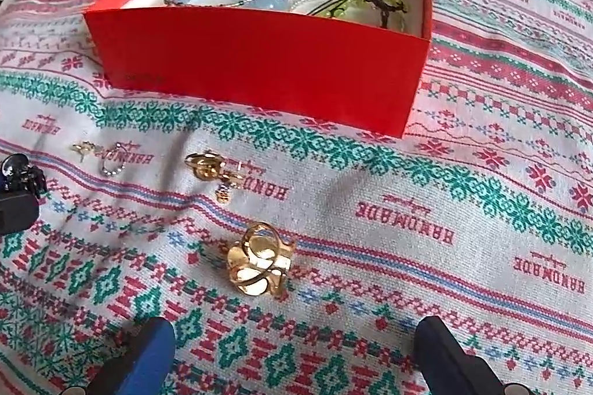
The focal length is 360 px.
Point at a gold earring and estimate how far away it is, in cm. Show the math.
Position in the image: (261, 257)
Opposite edges: (228, 250), (289, 268)
Size in the image = √((289 - 228)² + (268 - 250)²) = 64 px
True size ≈ 2.4 cm
Depth = focal length × true size / size in the image = 360 × 2.4 / 64 = 13.5 cm
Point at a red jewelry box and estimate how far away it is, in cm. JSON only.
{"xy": [325, 69], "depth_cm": 14.8}
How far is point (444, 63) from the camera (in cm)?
20.5
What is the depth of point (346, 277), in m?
0.132
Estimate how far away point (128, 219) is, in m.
0.147
